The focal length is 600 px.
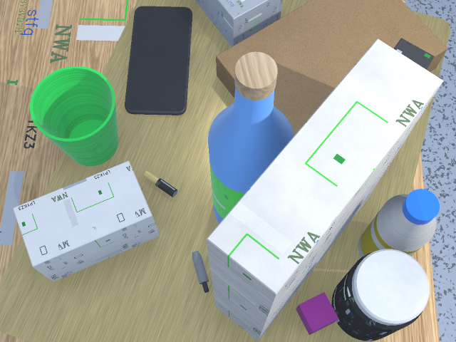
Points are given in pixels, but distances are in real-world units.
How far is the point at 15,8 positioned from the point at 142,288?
421mm

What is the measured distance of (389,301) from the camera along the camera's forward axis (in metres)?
0.541

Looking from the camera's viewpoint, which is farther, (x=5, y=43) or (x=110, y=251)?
(x=5, y=43)

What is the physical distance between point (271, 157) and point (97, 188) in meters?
0.216

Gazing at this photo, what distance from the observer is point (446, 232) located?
1410 mm

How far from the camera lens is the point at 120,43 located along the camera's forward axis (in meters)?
0.786

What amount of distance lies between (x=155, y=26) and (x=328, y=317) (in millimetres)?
425

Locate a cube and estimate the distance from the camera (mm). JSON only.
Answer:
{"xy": [316, 313], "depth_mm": 626}

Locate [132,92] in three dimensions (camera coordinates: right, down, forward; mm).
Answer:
(-118, -98, 750)

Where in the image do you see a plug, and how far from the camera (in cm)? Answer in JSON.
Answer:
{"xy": [200, 270], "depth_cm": 66.3}

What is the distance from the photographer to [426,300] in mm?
542

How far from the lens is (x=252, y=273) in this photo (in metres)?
0.395

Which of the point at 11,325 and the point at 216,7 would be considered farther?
the point at 216,7

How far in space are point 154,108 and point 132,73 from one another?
5.8cm

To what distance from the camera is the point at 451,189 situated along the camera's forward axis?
145.0 centimetres

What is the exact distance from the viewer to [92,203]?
62.3cm

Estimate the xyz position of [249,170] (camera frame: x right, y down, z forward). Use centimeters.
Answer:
(1.8, 0.0, 50.8)

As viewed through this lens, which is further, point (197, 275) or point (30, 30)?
point (30, 30)

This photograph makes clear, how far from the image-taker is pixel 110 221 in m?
0.616
